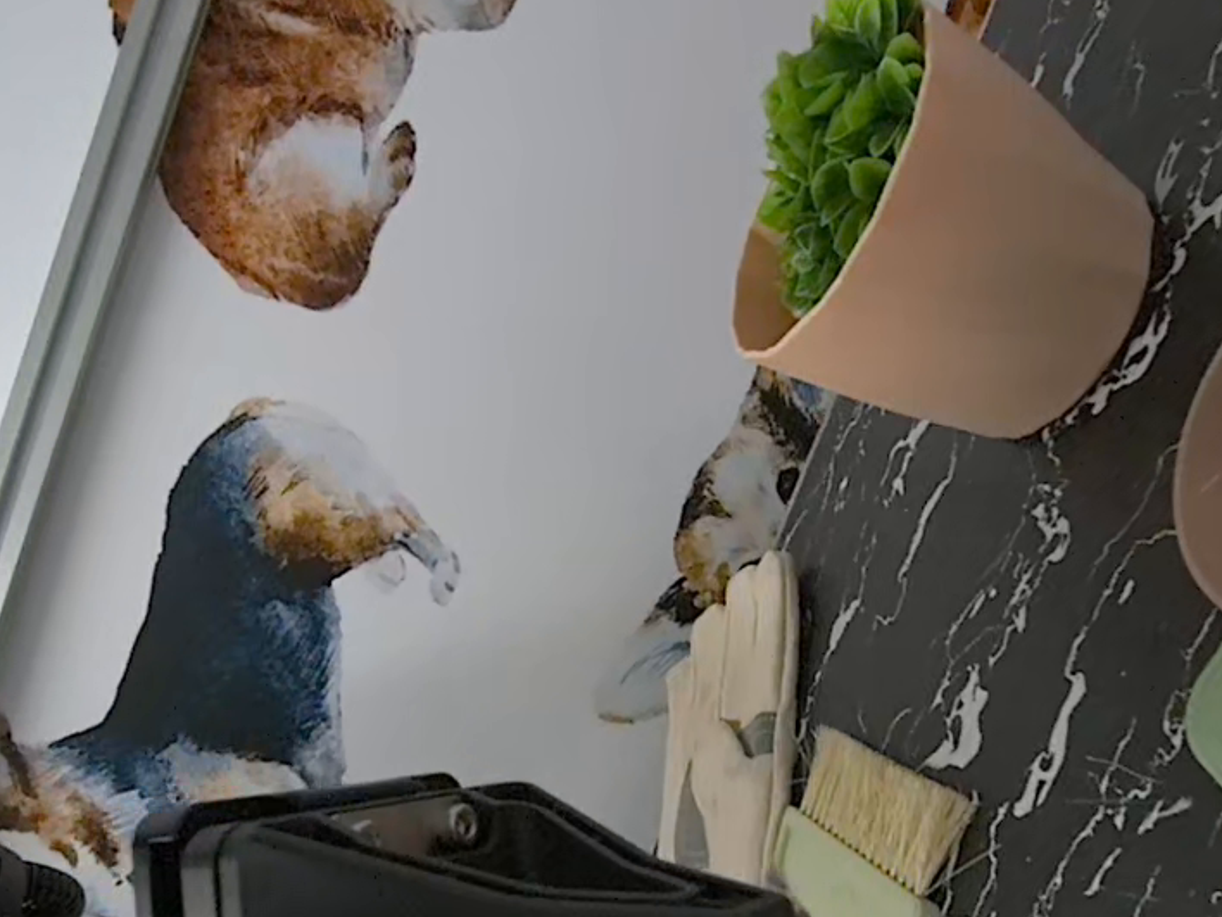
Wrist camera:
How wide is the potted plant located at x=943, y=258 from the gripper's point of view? 16.2 cm
